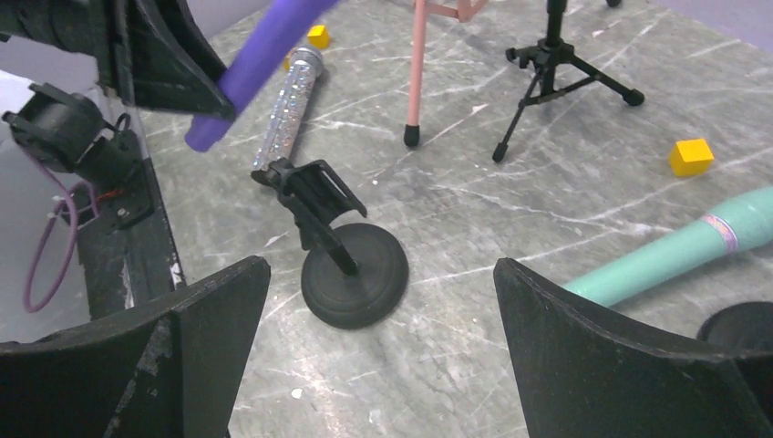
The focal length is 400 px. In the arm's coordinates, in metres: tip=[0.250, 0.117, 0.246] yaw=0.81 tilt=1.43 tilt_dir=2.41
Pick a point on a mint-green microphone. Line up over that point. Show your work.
Mint-green microphone: pixel (734, 228)
Where the gripper would land: (449, 378)
Error right in the image: about 0.245 m
Error up in the image: about 0.099 m
Image right, in the arm's axes = (cos(yaw), sin(yaw)) = (cos(0.81), sin(0.81)) = (0.689, 0.724)
Image up, in the arm's axes = (-sin(yaw), cos(yaw)) = (-0.724, 0.689)
Move = error right * image right + error up * image up = 0.245 * (0.689, 0.724) + 0.099 * (-0.724, 0.689) = (0.097, 0.246) m
Target = tip + move = (0.250, 0.117) + (0.097, 0.246) = (0.347, 0.363) m
Length of the move = sqrt(0.097^2 + 0.246^2) = 0.264 m
Already lined up (within 0.02 m)? 0.264 >= 0.02, so no
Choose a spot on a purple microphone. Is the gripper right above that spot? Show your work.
Purple microphone: pixel (237, 87)
Where the gripper would land: (449, 378)
Error right in the image: about -0.148 m
Error up in the image: about 0.212 m
Image right, in the arm's axes = (cos(yaw), sin(yaw)) = (cos(0.81), sin(0.81)) = (0.689, 0.724)
Image up, in the arm's axes = (-sin(yaw), cos(yaw)) = (-0.724, 0.689)
Move = error right * image right + error up * image up = -0.148 * (0.689, 0.724) + 0.212 * (-0.724, 0.689) = (-0.255, 0.039) m
Target = tip + move = (0.250, 0.117) + (-0.255, 0.039) = (-0.005, 0.156) m
Length of the move = sqrt((-0.255)^2 + 0.039^2) = 0.258 m
Lined up (within 0.02 m)? 0.258 >= 0.02, so no
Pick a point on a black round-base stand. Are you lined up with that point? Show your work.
Black round-base stand: pixel (353, 300)
Where the gripper would land: (449, 378)
Error right in the image: about -0.089 m
Error up in the image: about 0.073 m
Image right, in the arm's axes = (cos(yaw), sin(yaw)) = (cos(0.81), sin(0.81)) = (0.689, 0.724)
Image up, in the arm's axes = (-sin(yaw), cos(yaw)) = (-0.724, 0.689)
Move = error right * image right + error up * image up = -0.089 * (0.689, 0.724) + 0.073 * (-0.724, 0.689) = (-0.114, -0.014) m
Target = tip + move = (0.250, 0.117) + (-0.114, -0.014) = (0.136, 0.103) m
Length of the move = sqrt((-0.114)^2 + (-0.014)^2) = 0.115 m
Lined up (within 0.02 m)? 0.115 >= 0.02, so no
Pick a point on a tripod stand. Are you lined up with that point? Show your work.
Tripod stand: pixel (551, 54)
Where the gripper would land: (449, 378)
Error right in the image: about 0.136 m
Error up in the image: about 0.294 m
Image right, in the arm's axes = (cos(yaw), sin(yaw)) = (cos(0.81), sin(0.81)) = (0.689, 0.724)
Image up, in the arm's axes = (-sin(yaw), cos(yaw)) = (-0.724, 0.689)
Move = error right * image right + error up * image up = 0.136 * (0.689, 0.724) + 0.294 * (-0.724, 0.689) = (-0.119, 0.301) m
Target = tip + move = (0.250, 0.117) + (-0.119, 0.301) = (0.131, 0.418) m
Length of the move = sqrt((-0.119)^2 + 0.301^2) = 0.324 m
Lined up (within 0.02 m)? 0.324 >= 0.02, so no
